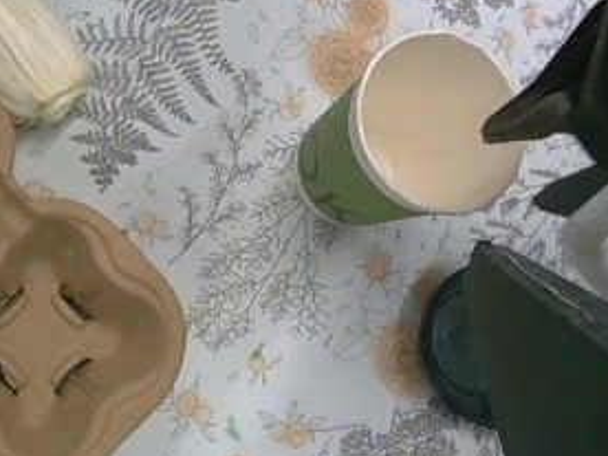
Between the spot at [576, 58] and the spot at [214, 203], what's closest to the camera?
the spot at [576, 58]

Measure how much further back the spot at [320, 120] is relative to the spot at [104, 291]. A rough figure will do.
7cm

How much distance separates the camera from the spot at [481, 283]? A rough figure will do.
15cm

How far is the spot at [342, 395] from me, looking through this camera? A rough figure will do.
47cm

Find the distance between the spot at [214, 203] and the spot at [576, 58]. A rough figure will do.
21cm

